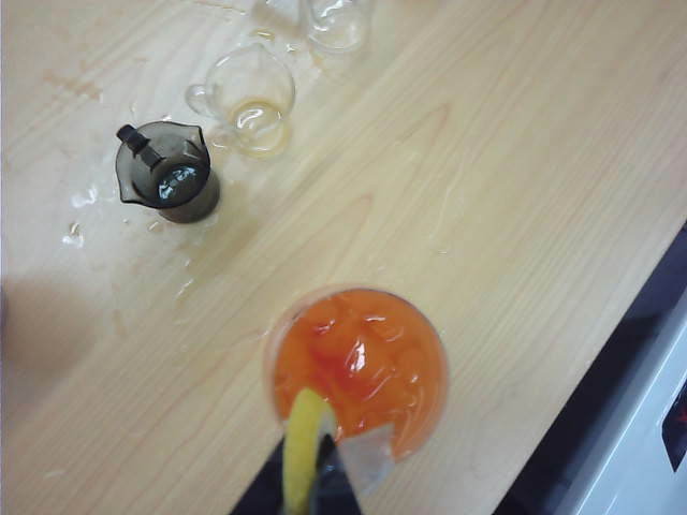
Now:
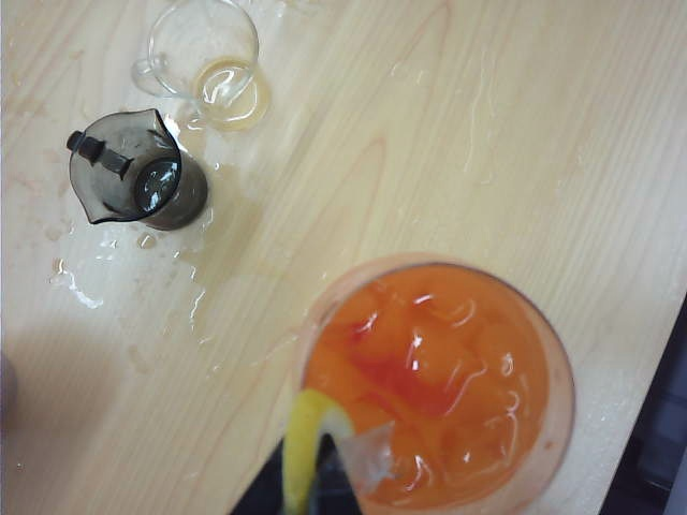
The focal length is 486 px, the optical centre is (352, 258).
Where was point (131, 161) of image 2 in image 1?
[163, 159]
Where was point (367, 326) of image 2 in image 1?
[327, 327]
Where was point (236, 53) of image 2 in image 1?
[273, 98]
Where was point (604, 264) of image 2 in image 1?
[521, 341]
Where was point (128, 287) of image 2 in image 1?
[128, 260]
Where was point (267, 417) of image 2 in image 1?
[216, 400]
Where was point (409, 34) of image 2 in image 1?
[412, 121]
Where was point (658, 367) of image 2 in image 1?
[545, 435]
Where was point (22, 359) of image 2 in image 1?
[17, 299]
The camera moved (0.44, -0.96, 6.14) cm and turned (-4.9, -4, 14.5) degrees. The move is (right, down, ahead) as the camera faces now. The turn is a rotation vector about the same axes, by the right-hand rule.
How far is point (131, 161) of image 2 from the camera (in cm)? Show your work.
Match in image 1: (163, 159)
Lens distortion: small
Corrected for the turn = (163, 159) rotated by (4.9, 4, -14.5) degrees = (174, 165)
Parallax in x = 174 − 131 = 43 px
Pixels from centre = 174 − 352 = -178 px
Depth = (focal length × move right − pixels from centre × move ahead) / parallax = (486 × 0.44 − (-178) × 6.14) / 43 = (213.84 − (-1092.92)) / 43 = 1306.76 / 43 = 30.4 cm
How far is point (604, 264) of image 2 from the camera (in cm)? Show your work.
Match in image 1: (521, 341)
Lens distortion: small
Corrected for the turn = (521, 341) rotated by (4.9, 4, -14.5) degrees = (569, 251)
Parallax in x = 569 − 604 = -35 px
Pixels from centre = 569 − 352 = 217 px
Depth = (focal length × move right − pixels from centre × move ahead) / parallax = (486 × 0.44 − 217 × 6.14) / (-35) = (213.84 − 1332.38) / (-35) = -1118.54 / (-35) = 32.0 cm
